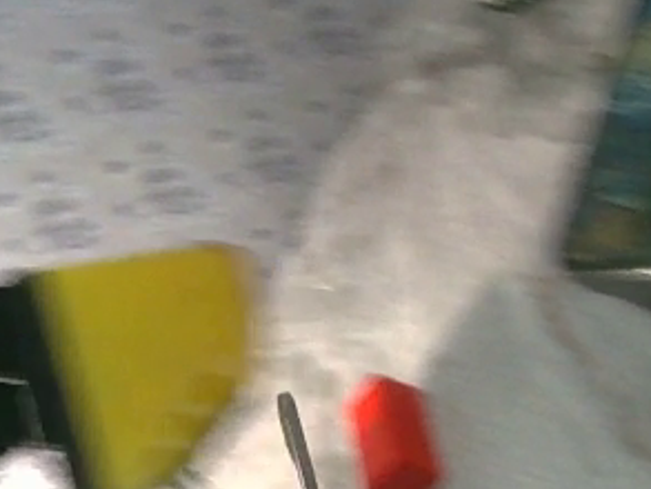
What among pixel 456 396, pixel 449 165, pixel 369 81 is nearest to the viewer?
pixel 456 396

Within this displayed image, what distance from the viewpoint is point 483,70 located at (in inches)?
21.15

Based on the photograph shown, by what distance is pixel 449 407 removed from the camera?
42.2cm

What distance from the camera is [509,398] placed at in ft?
1.27

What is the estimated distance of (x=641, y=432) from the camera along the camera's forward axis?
0.31 m

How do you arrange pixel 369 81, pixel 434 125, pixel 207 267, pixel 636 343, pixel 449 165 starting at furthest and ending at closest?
1. pixel 369 81
2. pixel 434 125
3. pixel 449 165
4. pixel 636 343
5. pixel 207 267

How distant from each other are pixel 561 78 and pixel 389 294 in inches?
6.20

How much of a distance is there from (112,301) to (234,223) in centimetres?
52.6

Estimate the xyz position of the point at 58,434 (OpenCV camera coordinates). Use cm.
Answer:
(-6.2, 4.4, 19.9)

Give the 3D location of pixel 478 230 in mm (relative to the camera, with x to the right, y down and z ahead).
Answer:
(82, -7, 467)

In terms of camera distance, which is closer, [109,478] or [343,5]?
[109,478]

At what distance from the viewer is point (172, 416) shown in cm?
18.2

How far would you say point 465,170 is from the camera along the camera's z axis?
0.51 metres

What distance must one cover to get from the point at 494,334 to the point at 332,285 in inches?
7.92

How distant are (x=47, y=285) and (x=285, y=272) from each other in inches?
19.19

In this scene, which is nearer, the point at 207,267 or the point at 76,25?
the point at 207,267

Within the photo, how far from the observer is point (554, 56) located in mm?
471

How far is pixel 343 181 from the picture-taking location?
0.66 metres

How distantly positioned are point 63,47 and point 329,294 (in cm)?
27.2

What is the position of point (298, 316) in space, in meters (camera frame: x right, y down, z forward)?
(-0.019, 0.053, 0.626)

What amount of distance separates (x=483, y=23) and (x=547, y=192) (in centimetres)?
17.9

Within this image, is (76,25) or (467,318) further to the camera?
(76,25)

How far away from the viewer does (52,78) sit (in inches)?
25.70
